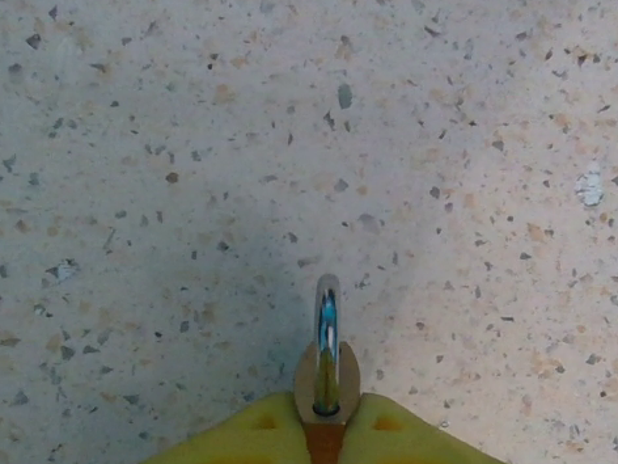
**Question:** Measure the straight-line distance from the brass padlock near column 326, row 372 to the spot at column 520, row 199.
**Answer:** 0.067 m

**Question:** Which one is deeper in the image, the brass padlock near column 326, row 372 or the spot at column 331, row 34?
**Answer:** The spot at column 331, row 34

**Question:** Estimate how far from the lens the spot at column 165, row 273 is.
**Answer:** 0.104 m

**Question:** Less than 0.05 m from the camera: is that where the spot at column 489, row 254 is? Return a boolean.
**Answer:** False

